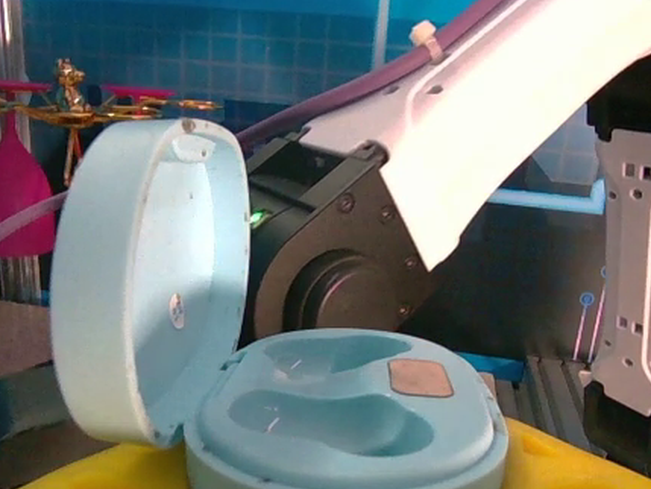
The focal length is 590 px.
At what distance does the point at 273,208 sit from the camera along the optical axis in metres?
0.192

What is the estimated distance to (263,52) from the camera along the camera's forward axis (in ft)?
2.416

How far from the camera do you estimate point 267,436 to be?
6.9cm

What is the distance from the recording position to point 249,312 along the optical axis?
0.569 ft

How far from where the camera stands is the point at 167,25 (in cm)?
75.2

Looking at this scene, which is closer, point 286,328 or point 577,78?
point 286,328

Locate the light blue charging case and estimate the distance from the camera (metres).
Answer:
(346, 463), 0.062 metres

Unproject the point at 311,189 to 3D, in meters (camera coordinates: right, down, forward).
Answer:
(-0.004, -0.018, 0.192)

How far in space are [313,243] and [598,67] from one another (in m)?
0.153

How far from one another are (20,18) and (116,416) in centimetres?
87.6

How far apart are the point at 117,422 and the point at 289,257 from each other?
0.107 meters

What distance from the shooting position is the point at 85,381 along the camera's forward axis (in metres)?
0.065

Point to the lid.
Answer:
[141, 280]

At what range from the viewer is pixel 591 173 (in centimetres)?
69.5

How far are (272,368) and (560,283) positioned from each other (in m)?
0.716

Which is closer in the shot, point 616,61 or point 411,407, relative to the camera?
point 411,407

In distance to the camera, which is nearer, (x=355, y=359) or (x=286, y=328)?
(x=355, y=359)

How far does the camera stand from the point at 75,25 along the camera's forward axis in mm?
778

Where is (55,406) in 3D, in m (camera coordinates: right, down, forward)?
(-0.078, 0.047, 0.171)
